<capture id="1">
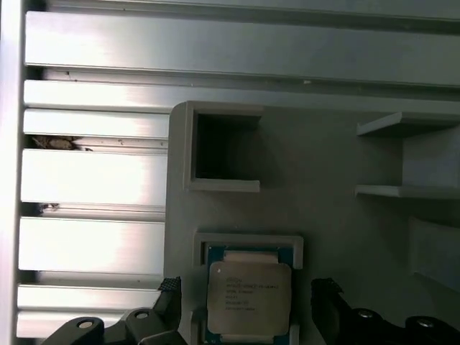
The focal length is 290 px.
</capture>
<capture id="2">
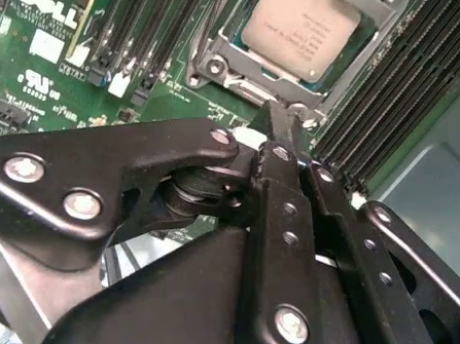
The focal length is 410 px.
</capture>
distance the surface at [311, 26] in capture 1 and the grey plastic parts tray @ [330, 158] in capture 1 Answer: Best guess: 7.9 centimetres.
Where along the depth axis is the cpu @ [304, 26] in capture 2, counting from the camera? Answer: It's 17.8 centimetres away.
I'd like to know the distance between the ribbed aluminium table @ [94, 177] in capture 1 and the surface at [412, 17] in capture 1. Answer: Straight line: 21.2 centimetres.
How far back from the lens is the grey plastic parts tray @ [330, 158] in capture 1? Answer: 16.1 centimetres from the camera.
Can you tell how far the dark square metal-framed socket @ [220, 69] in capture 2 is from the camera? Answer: Roughly 19.0 centimetres.
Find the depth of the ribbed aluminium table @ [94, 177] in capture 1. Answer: Maybe 16.4 centimetres.
